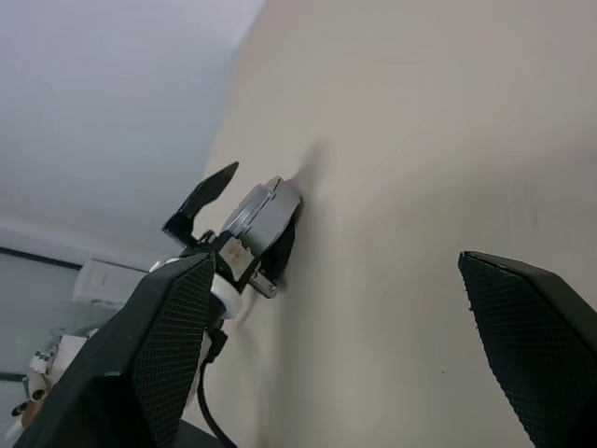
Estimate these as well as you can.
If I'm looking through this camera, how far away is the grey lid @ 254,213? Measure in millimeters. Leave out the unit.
306
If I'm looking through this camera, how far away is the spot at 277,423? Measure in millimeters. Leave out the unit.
273
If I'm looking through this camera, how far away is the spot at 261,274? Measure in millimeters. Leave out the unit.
319
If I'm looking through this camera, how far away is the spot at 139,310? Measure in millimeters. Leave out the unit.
67
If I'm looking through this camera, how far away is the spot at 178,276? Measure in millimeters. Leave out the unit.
78
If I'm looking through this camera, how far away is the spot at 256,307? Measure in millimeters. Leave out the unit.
354
